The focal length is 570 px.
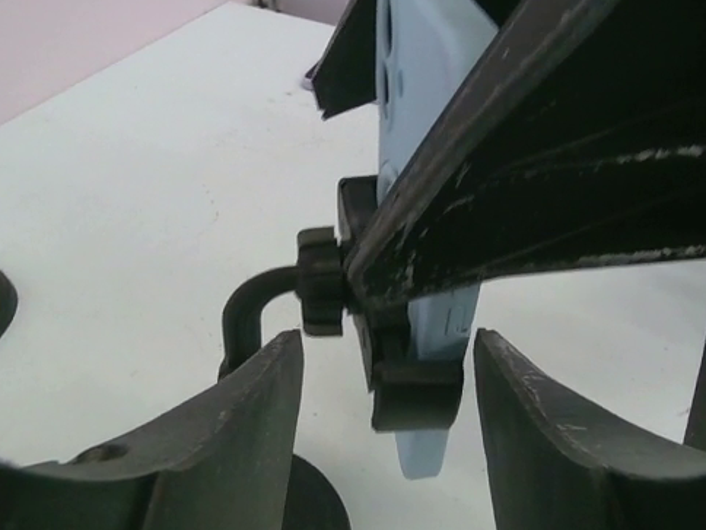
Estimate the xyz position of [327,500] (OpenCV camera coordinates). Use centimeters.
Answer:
(-1.4, 12.9, 31.6)

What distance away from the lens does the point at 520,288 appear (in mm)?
429

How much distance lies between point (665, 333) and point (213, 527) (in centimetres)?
39.6

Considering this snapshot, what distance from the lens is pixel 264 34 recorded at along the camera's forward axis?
75.5 centimetres

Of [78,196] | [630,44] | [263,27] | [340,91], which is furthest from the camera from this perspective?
[263,27]

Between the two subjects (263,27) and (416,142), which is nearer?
(416,142)

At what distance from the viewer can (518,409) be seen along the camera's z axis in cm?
8.9

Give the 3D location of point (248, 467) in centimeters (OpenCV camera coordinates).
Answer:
(-1.7, 3.4, 9.6)

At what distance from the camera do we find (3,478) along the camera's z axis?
0.142 ft

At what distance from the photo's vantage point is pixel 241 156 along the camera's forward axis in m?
0.567

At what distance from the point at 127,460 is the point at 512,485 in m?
0.059

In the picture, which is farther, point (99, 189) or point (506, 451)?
point (99, 189)

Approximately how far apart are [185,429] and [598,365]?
35.1 centimetres

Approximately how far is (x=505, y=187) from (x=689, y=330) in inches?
14.47

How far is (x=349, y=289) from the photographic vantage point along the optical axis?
0.168 meters

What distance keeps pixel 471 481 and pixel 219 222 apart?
30.0 cm

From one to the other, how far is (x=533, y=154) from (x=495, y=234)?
1.8cm

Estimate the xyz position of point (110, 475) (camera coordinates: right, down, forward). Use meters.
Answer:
(-0.027, 0.023, 0.065)

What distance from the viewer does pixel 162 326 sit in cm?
42.5

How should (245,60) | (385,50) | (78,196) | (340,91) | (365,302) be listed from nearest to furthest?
(365,302)
(385,50)
(340,91)
(78,196)
(245,60)

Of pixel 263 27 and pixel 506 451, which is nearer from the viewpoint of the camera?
pixel 506 451

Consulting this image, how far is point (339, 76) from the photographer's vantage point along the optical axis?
17.2 centimetres

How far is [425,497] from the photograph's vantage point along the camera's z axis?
12.81 inches
